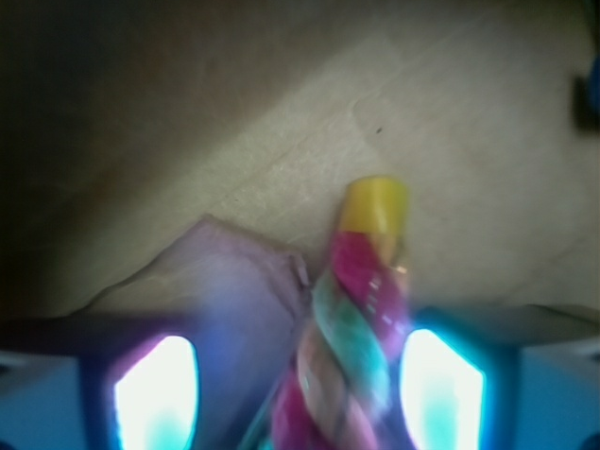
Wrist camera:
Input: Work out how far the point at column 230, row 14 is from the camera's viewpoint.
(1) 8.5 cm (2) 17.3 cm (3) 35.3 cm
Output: 1
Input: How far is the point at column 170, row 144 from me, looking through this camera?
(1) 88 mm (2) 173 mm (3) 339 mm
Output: 1
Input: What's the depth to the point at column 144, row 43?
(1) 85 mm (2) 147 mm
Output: 1
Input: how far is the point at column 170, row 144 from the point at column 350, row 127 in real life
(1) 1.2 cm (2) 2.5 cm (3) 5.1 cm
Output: 3
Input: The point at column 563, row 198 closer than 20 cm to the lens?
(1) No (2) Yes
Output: 2
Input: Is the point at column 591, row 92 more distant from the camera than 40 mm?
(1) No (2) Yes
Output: 2
